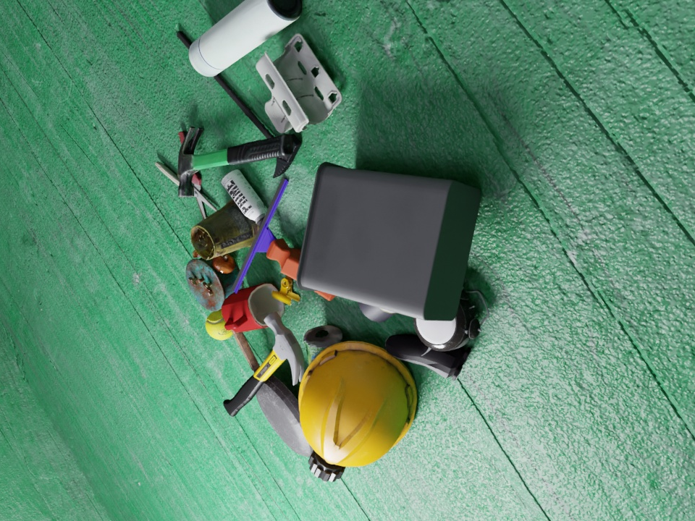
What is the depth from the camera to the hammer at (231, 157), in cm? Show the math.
Opposite edges: (177, 157), (290, 164)
True size across the line of sight: about 19.8 cm
Apparent size = sqrt((290 - 177)^2 + (164 - 157)^2) = 113 px
Focal length: about 660 px
Depth = focal length * true size / apparent size = 660 * 19.8 / 113 = 115.6 cm
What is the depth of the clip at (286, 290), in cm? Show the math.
Opposite edges: (280, 285), (300, 300)
True size across the line of sight: about 4.7 cm
Apparent size = sqrt((300 - 280)^2 + (300 - 285)^2) = 25 px
Depth = focal length * true size / apparent size = 660 * 4.7 / 25 = 124.1 cm
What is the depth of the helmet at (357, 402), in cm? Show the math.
Opposite edges: (339, 342), (338, 478)
True size across the line of sight: about 23.0 cm
Apparent size = sqrt((339 - 338)^2 + (478 - 342)^2) = 136 px
Depth = focal length * true size / apparent size = 660 * 23.0 / 136 = 111.6 cm
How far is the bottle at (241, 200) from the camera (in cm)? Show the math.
Opposite edges: (226, 173), (261, 221)
True size across the line of sight: about 10.8 cm
Apparent size = sqrt((261 - 226)^2 + (221 - 173)^2) = 59 px
Depth = focal length * true size / apparent size = 660 * 10.8 / 59 = 120.8 cm
